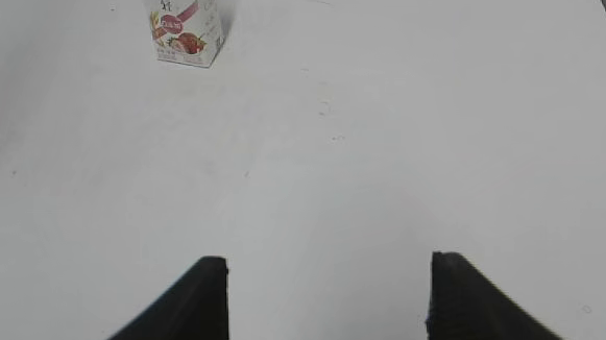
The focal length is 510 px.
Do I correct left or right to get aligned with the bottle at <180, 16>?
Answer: left
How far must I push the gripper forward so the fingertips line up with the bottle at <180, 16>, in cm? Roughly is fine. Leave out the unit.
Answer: 38
